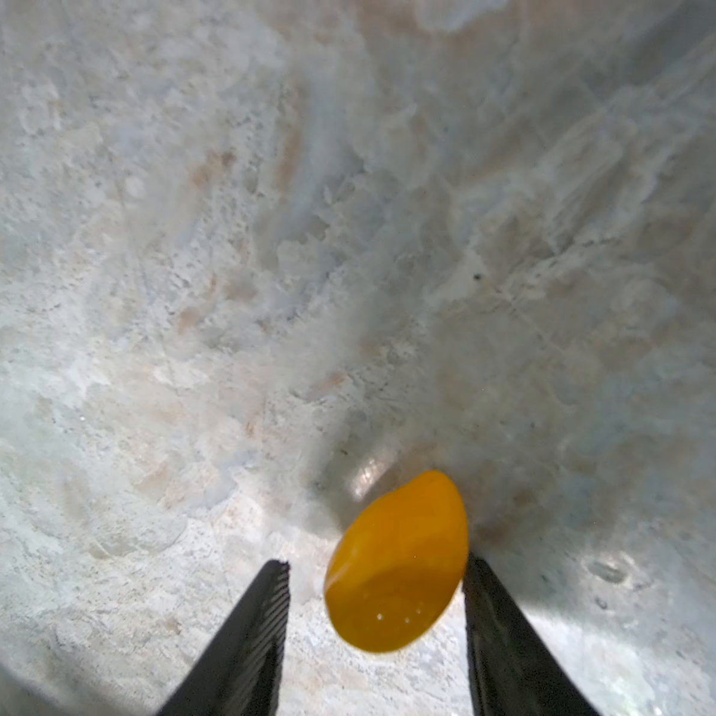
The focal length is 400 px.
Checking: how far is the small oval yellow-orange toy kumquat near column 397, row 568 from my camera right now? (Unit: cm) It's about 8.1 cm away.
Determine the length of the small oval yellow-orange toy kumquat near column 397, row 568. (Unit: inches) 1.5 in.
